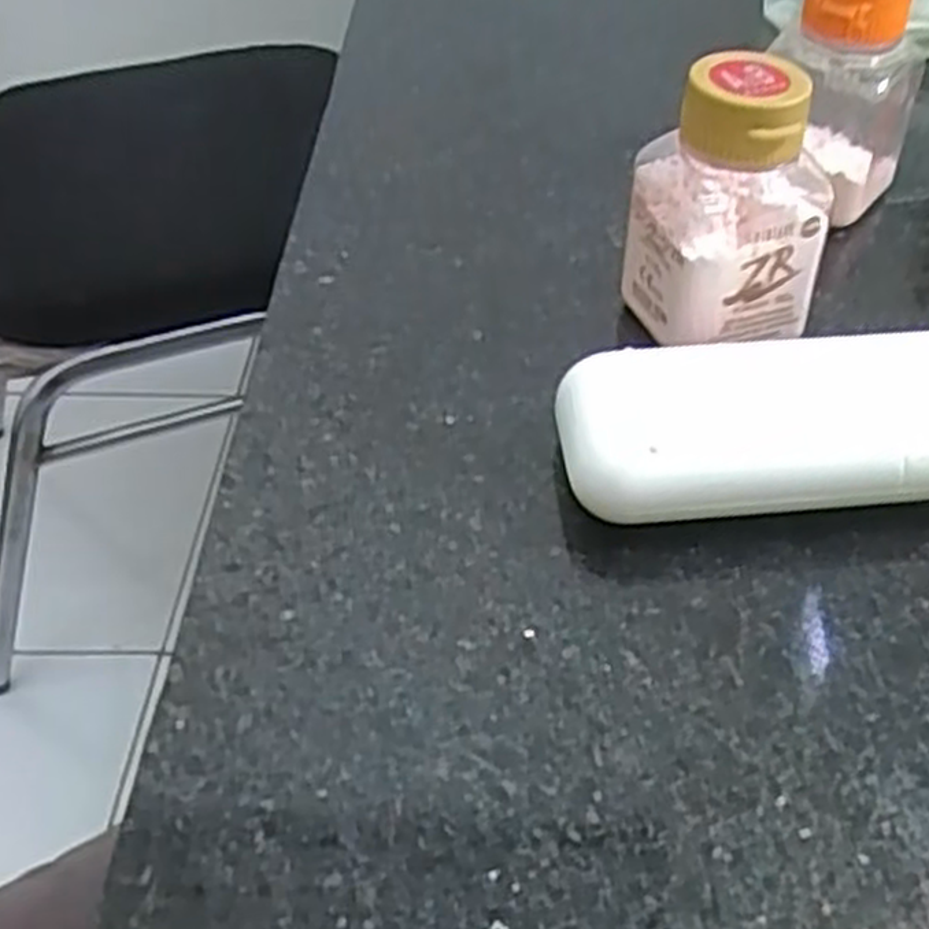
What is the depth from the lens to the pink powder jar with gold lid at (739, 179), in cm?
27.4
